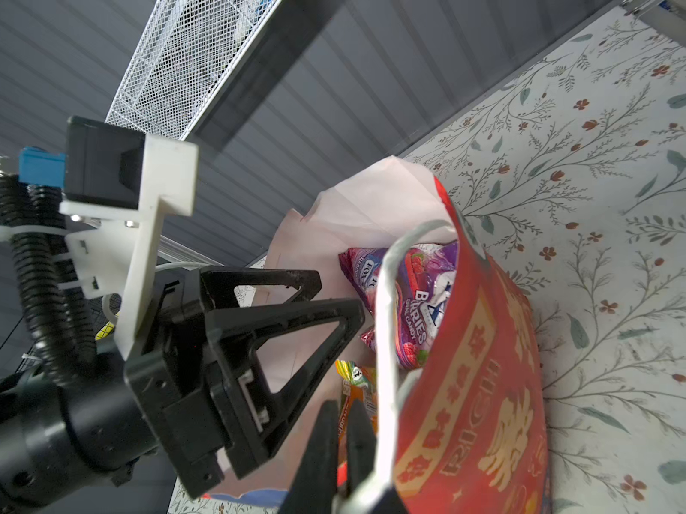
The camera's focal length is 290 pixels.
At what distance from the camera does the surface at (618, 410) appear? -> 25.4 cm
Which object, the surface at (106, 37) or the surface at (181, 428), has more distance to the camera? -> the surface at (106, 37)
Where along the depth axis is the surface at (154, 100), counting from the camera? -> 47.5 cm
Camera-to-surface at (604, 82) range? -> 38.1 cm
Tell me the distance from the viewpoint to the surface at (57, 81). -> 54.4 cm
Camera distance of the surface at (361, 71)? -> 53.2 cm
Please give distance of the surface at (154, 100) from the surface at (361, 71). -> 35.9 cm
